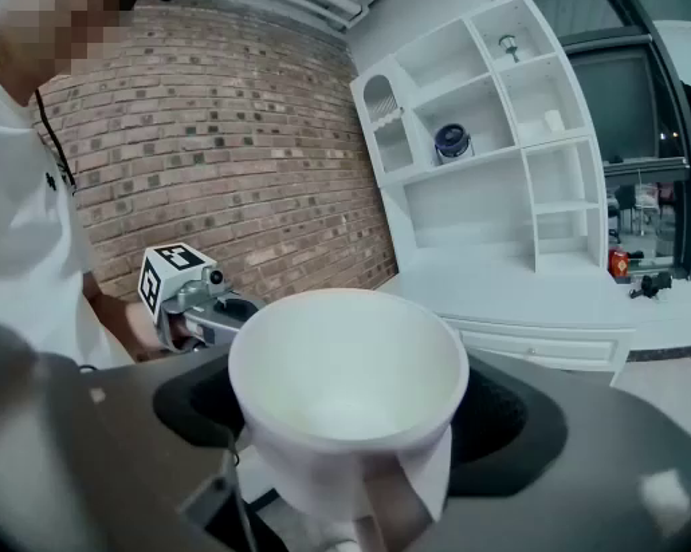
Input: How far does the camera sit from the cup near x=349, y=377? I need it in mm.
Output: 113
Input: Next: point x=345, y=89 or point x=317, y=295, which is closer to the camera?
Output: point x=317, y=295
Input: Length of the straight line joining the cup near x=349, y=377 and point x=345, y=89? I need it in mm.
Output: 1560
